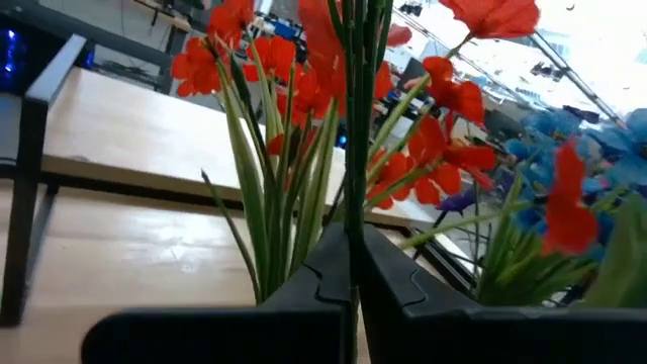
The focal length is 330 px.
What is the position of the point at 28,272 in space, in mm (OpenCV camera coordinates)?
(-257, 76, 280)

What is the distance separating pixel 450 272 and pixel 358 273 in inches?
24.74

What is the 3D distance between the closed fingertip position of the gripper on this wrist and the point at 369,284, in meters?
0.028

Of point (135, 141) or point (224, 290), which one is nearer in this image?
point (135, 141)

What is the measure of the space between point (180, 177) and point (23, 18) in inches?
103.99

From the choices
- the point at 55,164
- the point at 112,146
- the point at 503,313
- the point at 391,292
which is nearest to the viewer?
the point at 503,313

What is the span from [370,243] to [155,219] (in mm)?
398

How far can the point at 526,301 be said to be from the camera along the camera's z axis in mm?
225

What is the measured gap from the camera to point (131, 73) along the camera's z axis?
248.6 cm

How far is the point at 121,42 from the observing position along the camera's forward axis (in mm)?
2291

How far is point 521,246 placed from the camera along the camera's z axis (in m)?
0.222

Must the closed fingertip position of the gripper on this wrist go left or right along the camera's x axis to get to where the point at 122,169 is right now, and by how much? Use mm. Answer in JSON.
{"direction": "left", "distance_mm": 145}

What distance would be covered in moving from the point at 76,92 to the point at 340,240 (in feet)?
0.995

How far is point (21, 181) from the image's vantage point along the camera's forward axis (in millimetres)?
193

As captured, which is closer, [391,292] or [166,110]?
[391,292]

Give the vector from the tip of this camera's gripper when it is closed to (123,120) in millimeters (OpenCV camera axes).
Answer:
(-179, -73, 163)

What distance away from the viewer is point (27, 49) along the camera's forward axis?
2033 millimetres

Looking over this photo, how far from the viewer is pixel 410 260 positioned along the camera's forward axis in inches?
3.07

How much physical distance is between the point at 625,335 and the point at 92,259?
0.393m

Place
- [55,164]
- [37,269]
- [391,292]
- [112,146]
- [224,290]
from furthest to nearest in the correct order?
[224,290] > [37,269] > [112,146] > [55,164] > [391,292]

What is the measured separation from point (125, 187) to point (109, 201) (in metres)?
0.041

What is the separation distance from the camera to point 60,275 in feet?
0.954

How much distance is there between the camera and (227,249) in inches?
17.00

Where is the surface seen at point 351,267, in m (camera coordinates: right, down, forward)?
(0.006, 0.020, 0.078)

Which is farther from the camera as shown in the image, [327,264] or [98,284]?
[98,284]

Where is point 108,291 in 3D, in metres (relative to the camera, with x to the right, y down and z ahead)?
(-0.201, 0.099, 0.300)

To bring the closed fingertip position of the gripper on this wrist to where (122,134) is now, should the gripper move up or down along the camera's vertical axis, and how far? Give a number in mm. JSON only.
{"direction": "up", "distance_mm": 58}
